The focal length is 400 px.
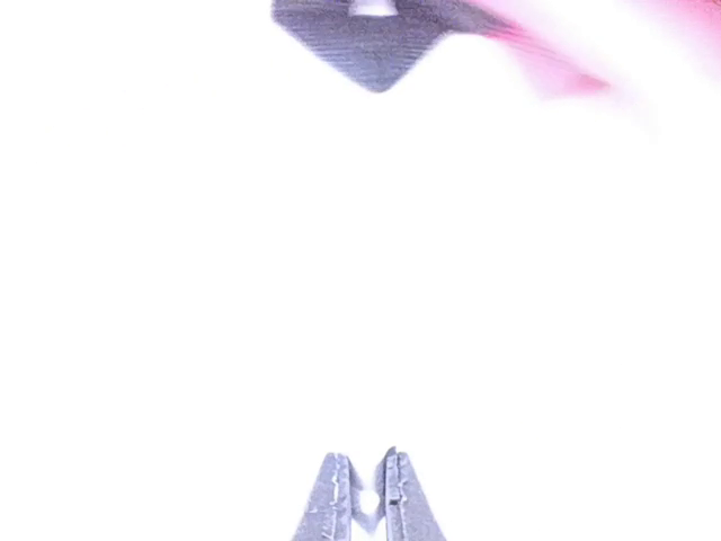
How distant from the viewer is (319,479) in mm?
78

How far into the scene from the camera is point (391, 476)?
0.258ft
